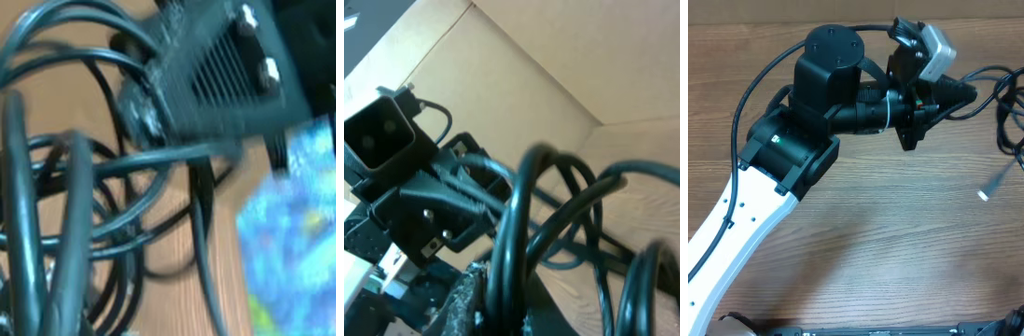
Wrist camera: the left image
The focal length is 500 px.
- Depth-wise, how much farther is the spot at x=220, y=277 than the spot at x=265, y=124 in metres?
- 0.619m
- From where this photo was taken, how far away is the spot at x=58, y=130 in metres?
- 0.860m
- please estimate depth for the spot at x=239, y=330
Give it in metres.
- 0.733m
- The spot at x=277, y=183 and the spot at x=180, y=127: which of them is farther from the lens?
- the spot at x=277, y=183
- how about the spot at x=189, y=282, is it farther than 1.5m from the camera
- no
